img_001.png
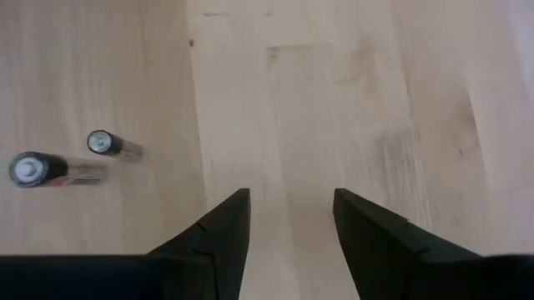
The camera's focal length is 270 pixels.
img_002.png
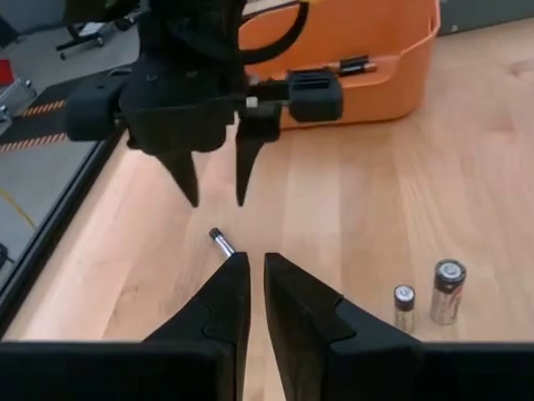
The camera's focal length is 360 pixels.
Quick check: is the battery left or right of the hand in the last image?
right
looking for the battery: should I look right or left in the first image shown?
left
